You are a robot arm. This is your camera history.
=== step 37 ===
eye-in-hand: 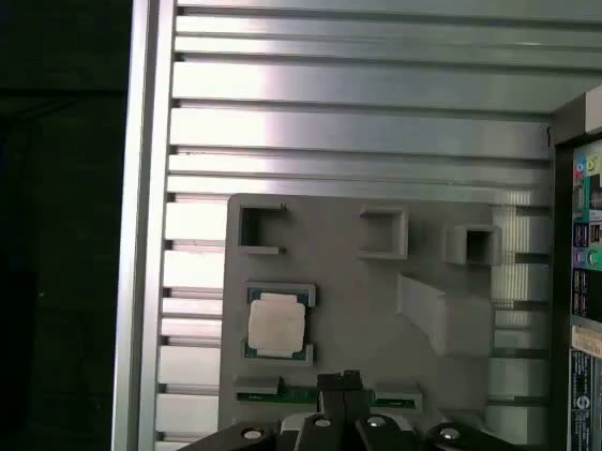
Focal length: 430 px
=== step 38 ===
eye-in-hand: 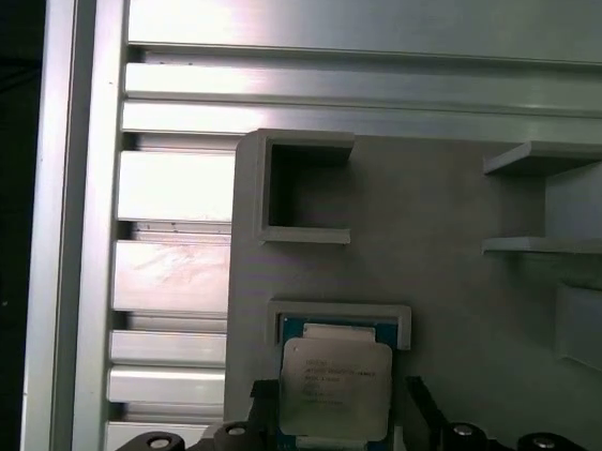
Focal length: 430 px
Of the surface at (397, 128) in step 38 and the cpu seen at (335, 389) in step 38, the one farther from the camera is the surface at (397, 128) in step 38.
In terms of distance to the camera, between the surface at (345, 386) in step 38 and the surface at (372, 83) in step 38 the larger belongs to the surface at (372, 83) in step 38.
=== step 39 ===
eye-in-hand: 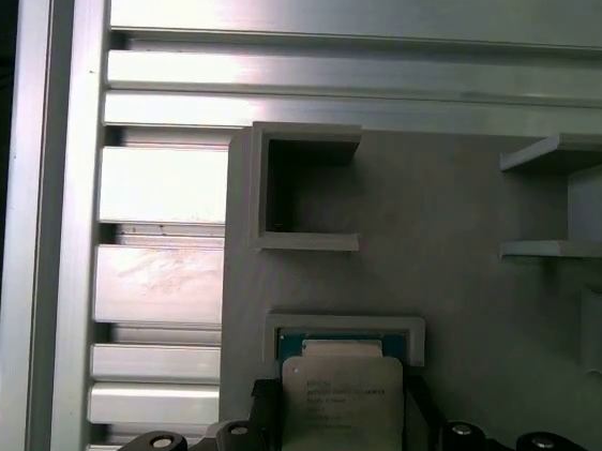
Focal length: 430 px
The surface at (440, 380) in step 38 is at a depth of 17.9cm.
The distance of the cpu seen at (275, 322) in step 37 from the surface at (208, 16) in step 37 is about 26.4cm.
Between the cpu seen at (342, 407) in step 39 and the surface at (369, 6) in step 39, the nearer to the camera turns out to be the cpu seen at (342, 407) in step 39.
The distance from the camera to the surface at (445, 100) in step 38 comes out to 19.1cm.
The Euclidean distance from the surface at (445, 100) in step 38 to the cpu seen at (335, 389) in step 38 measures 13.4cm.
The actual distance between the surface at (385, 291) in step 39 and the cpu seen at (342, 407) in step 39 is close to 4.5cm.
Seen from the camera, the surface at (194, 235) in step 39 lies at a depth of 17.4cm.
